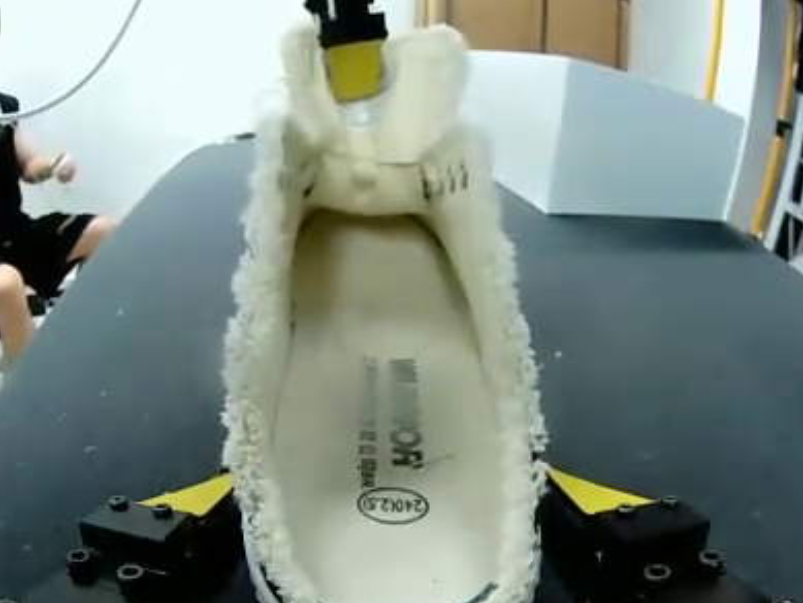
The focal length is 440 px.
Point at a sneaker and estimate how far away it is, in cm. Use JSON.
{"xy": [384, 422], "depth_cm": 12.3}
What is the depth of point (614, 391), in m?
0.178
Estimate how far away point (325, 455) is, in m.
0.113
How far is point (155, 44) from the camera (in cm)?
107.4
